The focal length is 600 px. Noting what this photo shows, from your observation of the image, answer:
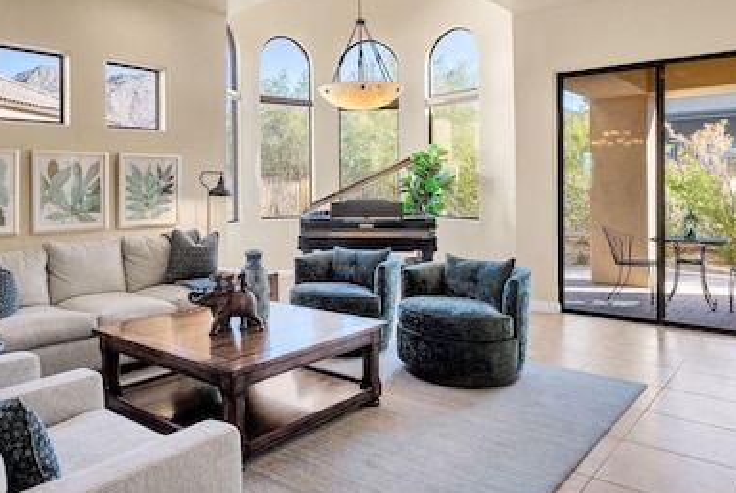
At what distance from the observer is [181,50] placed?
19.6ft

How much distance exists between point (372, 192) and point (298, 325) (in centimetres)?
534

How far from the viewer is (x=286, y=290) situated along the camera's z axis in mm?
7750

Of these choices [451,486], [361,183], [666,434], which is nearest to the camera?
[451,486]

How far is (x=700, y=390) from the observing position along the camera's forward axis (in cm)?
445

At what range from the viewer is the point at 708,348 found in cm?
555

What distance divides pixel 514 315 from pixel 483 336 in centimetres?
30

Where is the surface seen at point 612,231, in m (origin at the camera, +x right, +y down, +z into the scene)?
(2.52, -0.19, 6.62)

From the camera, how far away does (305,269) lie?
5.48m

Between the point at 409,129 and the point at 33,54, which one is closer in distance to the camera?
the point at 33,54

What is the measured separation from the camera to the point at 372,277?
5.30 meters

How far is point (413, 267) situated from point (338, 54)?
5.13 metres

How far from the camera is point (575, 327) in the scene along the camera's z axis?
6217 millimetres

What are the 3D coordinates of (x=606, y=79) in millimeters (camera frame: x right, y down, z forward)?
(2462, -1760, 6431)

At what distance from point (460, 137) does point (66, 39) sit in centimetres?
534

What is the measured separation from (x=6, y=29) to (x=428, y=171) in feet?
17.2

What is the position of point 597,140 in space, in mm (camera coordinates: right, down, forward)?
(2391, -1139, 6575)

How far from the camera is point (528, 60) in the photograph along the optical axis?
6.71 m

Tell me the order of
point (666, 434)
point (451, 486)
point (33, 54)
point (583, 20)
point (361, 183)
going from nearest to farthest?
point (451, 486) → point (666, 434) → point (33, 54) → point (583, 20) → point (361, 183)

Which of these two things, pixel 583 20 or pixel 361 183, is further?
pixel 361 183

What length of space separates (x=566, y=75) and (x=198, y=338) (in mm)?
4991

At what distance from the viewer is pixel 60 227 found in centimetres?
510
